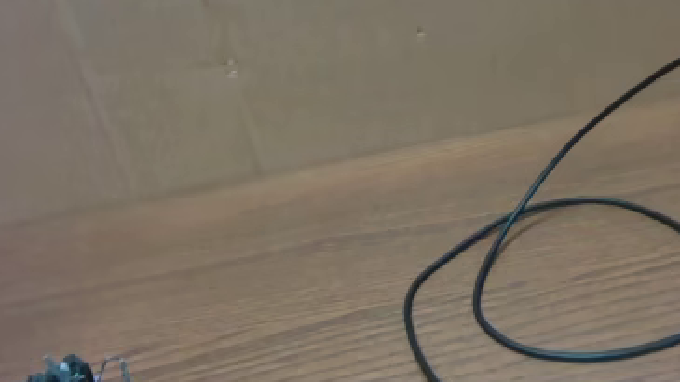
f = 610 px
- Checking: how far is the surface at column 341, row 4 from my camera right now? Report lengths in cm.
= 58.8
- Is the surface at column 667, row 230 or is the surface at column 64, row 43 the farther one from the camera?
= surface at column 64, row 43
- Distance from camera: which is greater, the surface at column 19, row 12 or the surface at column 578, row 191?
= surface at column 19, row 12
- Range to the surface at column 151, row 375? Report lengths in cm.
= 41.6
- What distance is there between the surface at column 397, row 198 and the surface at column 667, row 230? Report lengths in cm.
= 22.7
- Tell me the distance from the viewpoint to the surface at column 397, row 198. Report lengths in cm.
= 54.0
